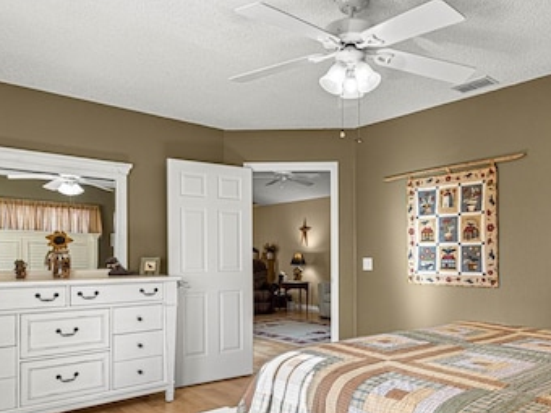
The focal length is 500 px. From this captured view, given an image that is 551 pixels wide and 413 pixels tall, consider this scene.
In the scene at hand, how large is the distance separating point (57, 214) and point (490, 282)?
134 inches

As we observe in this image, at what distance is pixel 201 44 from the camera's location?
310 centimetres

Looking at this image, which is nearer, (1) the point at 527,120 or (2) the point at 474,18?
(2) the point at 474,18

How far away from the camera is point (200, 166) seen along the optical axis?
4616mm

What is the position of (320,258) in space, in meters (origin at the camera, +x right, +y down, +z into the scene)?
(0.91, 1.05, 9.84)

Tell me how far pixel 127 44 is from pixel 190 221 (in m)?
1.78

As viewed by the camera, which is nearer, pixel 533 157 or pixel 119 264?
pixel 533 157

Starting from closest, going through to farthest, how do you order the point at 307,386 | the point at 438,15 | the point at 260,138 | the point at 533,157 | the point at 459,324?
the point at 307,386
the point at 438,15
the point at 459,324
the point at 533,157
the point at 260,138

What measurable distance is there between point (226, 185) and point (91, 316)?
1.69m

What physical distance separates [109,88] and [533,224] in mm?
3280

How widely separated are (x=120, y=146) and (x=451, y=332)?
3230 millimetres

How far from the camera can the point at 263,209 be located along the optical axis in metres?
11.7

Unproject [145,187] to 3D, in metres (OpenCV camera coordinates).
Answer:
(-1.12, -0.15, 4.54)

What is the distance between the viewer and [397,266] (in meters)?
4.46

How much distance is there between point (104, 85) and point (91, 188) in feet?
2.84

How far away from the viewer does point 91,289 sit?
3712 mm

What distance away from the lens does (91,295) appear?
371 centimetres

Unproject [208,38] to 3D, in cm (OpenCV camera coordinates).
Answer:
(-36, -94, 300)

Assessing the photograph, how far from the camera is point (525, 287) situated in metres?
3.44

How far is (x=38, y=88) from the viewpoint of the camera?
405 centimetres

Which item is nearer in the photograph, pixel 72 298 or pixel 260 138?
pixel 72 298

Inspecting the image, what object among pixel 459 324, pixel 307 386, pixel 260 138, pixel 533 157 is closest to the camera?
pixel 307 386

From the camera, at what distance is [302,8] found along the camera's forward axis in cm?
260
